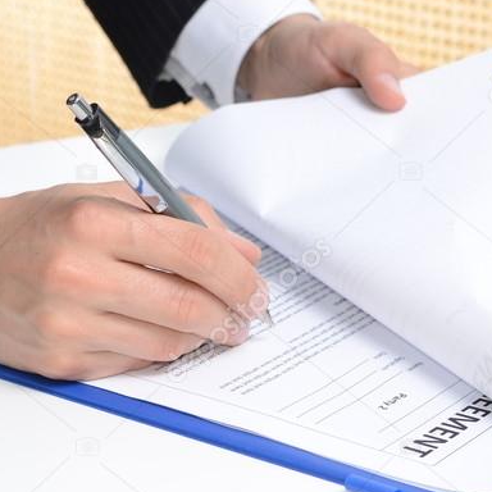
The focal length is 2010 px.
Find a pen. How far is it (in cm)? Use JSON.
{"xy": [133, 167], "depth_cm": 82.5}
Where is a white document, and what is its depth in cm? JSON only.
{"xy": [414, 287], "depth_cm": 83.4}
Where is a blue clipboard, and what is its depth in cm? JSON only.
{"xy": [324, 468], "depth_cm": 76.5}
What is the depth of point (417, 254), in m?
0.845
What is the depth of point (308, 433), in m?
0.785
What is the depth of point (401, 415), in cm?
79.8
